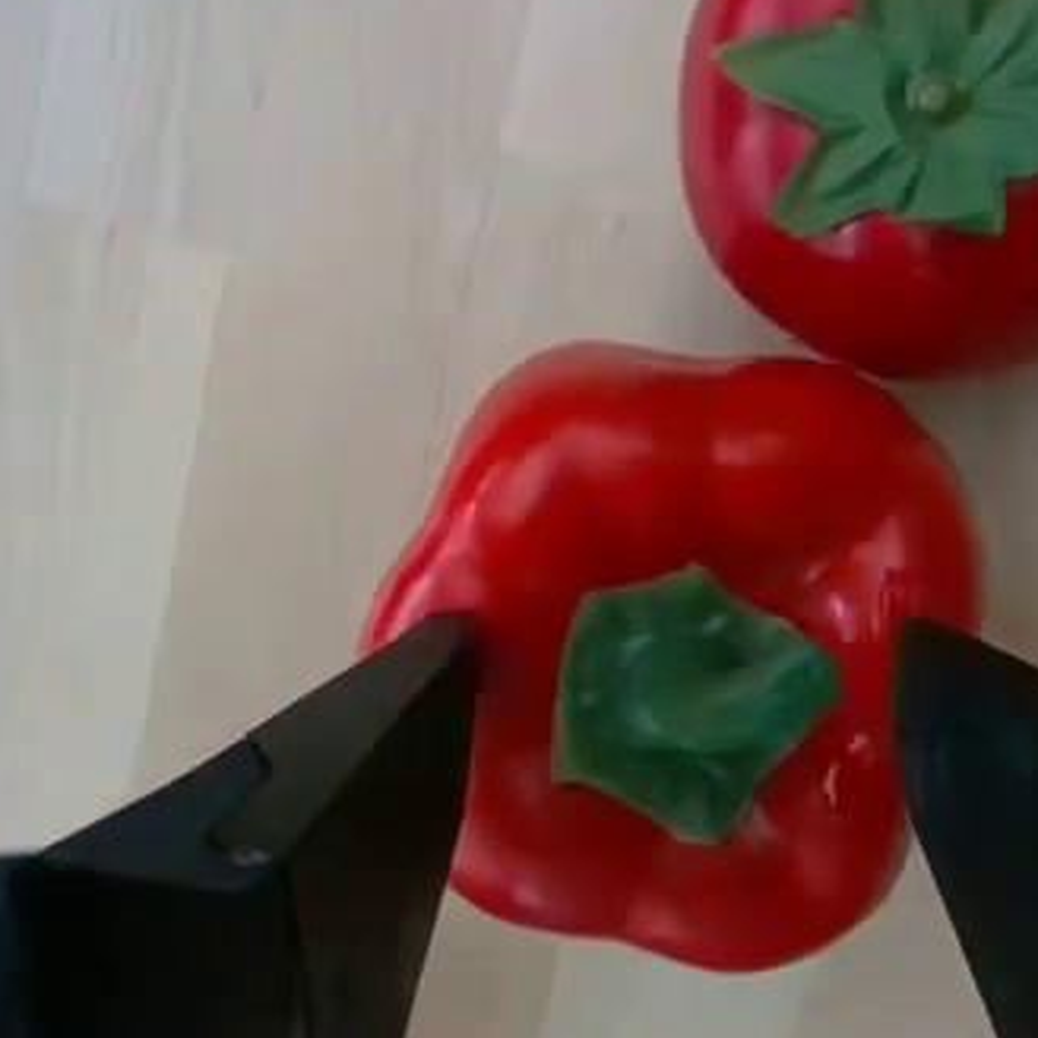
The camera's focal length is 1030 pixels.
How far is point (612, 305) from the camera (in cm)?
17.6
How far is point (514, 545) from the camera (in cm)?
10.1
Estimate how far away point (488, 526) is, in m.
0.102
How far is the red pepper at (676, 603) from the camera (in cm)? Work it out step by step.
Real size ≈ 6.3 cm
Edge pixels: (575, 931), (753, 360)
Size in pixels = √((753 − 575)² + (931 − 360)²) = 598 px
Depth = focal length × real size / size in pixels = 1030 × 6.3 / 598 = 10.9 cm
